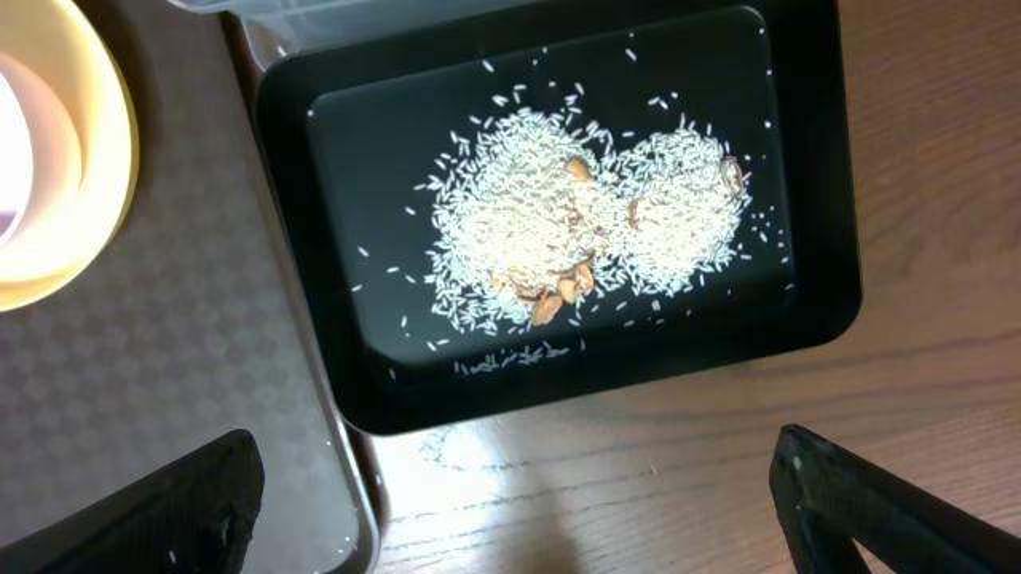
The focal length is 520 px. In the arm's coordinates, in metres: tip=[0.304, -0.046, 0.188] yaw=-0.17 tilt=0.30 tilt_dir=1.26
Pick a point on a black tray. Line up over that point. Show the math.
Black tray: pixel (362, 104)
Where the gripper would land: (492, 300)
Offset right in the picture ≈ -0.069 m
Offset up in the picture ≈ 0.105 m
Picture right, in the arm's axes = (cos(yaw), sin(yaw)) = (cos(-0.17), sin(-0.17)) = (0.986, -0.169)
Picture up, in the arm's axes = (-sin(yaw), cos(yaw)) = (0.169, 0.986)
Move = offset right × picture right + offset up × picture up = -0.069 × (0.986, -0.169) + 0.105 × (0.169, 0.986) = (-0.050, 0.115) m
New position = tip + move = (0.304, -0.046) + (-0.050, 0.115) = (0.254, 0.069) m
Distance to move = √((-0.050)² + 0.115²) = 0.125 m
Lined up already (within 0.02 m)? 0.125 ≥ 0.02, so no
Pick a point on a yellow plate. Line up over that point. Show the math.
Yellow plate: pixel (48, 34)
Where the gripper would land: (492, 300)
Offset right in the picture ≈ -0.219 m
Offset up in the picture ≈ 0.134 m
Picture right, in the arm's axes = (cos(yaw), sin(yaw)) = (cos(-0.17), sin(-0.17)) = (0.986, -0.169)
Picture up, in the arm's axes = (-sin(yaw), cos(yaw)) = (0.169, 0.986)
Move = offset right × picture right + offset up × picture up = -0.219 × (0.986, -0.169) + 0.134 × (0.169, 0.986) = (-0.193, 0.169) m
New position = tip + move = (0.304, -0.046) + (-0.193, 0.169) = (0.111, 0.123) m
Distance to move = √((-0.193)² + 0.169²) = 0.257 m
Lined up already (within 0.02 m)? 0.257 ≥ 0.02, so no
